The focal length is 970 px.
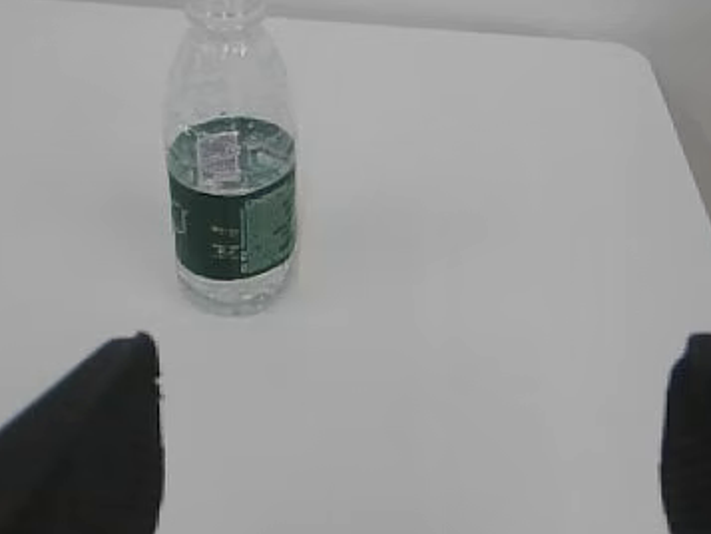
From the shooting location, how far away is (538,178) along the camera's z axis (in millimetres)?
594

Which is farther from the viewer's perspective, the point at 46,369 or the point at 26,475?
the point at 46,369

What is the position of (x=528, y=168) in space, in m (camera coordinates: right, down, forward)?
(0.108, -0.061, 0.602)

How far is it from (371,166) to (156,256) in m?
0.143

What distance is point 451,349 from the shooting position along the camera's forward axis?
49.3cm

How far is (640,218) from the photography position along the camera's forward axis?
57.3 centimetres

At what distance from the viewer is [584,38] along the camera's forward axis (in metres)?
0.702

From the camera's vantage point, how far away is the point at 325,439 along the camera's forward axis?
451 millimetres

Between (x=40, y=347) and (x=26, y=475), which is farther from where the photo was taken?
(x=40, y=347)

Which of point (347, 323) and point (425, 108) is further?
point (425, 108)

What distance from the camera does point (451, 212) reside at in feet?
1.861

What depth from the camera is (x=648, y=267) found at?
54.2cm

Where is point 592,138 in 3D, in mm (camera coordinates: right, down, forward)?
(155, -84, 628)

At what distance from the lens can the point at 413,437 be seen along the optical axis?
454mm

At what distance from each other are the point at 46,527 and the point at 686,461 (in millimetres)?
72

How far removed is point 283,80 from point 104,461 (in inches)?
14.11

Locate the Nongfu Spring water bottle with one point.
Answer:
(234,144)

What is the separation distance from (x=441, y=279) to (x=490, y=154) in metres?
0.120
